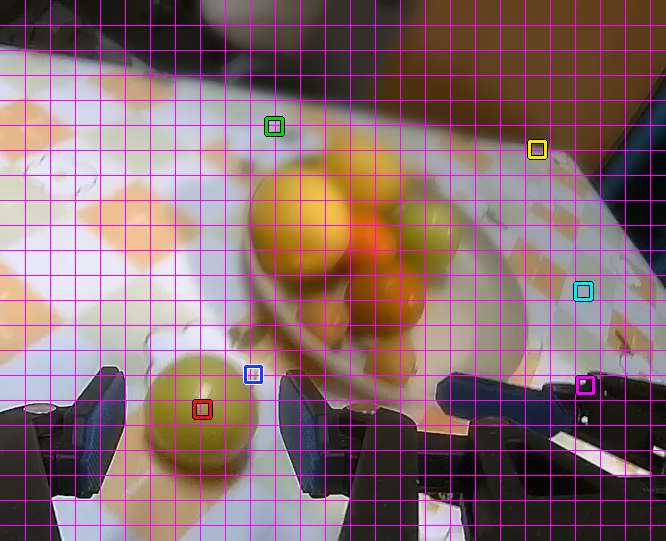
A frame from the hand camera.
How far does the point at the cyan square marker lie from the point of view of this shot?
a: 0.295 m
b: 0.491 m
b
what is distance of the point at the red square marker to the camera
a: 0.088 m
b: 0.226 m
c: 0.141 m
b
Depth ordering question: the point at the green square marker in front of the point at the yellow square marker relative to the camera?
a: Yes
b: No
a
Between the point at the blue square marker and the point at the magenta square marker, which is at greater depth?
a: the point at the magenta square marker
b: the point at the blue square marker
b
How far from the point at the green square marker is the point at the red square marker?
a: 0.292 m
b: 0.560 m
a
